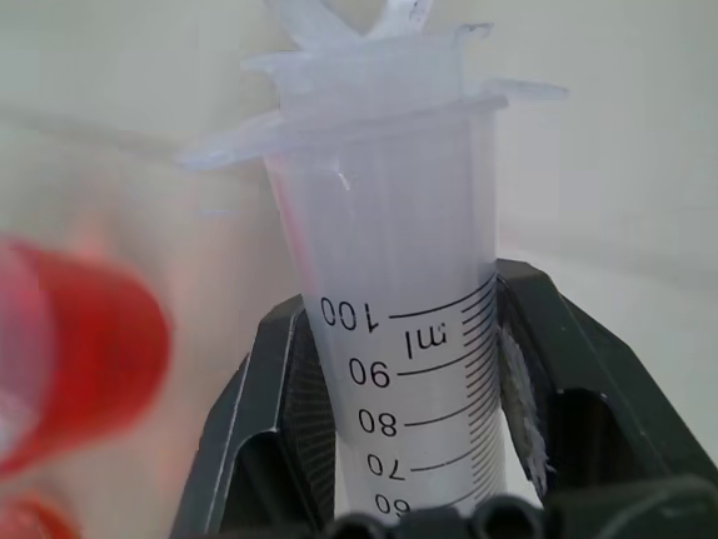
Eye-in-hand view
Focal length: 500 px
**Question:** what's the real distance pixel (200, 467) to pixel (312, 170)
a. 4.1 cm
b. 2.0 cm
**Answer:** a

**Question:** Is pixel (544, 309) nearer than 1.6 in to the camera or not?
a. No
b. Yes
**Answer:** a

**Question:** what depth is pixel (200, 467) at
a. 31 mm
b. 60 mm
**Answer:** b

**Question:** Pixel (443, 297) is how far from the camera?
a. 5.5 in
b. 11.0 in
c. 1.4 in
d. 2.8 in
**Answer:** d

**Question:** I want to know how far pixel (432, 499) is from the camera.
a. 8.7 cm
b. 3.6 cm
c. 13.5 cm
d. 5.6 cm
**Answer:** a

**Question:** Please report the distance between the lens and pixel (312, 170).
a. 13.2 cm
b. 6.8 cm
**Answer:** b

